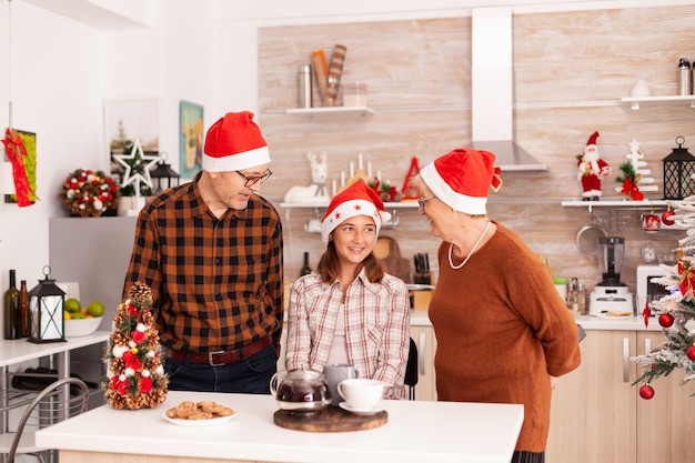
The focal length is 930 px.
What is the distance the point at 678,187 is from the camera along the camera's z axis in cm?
482

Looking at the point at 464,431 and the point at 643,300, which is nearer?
the point at 464,431

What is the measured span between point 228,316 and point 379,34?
2.82 meters

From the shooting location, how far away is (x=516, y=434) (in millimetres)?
2217

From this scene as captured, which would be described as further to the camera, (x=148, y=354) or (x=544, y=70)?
(x=544, y=70)

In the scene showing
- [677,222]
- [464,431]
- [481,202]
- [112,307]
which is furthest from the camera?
[112,307]

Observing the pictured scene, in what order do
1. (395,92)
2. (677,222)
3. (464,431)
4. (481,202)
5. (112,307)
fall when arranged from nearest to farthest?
(464,431) → (481,202) → (677,222) → (112,307) → (395,92)

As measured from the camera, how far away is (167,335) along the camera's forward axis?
9.64 feet

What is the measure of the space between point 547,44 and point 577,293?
4.48 feet

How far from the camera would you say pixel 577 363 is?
2.60 metres

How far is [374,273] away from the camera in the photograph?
2988 millimetres

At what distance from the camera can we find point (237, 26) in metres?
5.50

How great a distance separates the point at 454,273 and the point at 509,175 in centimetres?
261

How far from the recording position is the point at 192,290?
292 centimetres

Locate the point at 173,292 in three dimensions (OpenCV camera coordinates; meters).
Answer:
(-0.55, 0.19, 2.91)

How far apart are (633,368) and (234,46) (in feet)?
9.50

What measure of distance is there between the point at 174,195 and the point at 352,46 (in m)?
2.62

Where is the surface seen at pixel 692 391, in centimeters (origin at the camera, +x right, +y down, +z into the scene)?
(163, 76, 439)

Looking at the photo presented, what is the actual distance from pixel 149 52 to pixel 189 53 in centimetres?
36

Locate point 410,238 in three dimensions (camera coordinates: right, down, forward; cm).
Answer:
(36, 4, 531)

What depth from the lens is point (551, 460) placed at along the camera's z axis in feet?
15.0

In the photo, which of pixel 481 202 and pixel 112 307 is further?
pixel 112 307

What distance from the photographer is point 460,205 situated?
2623 mm
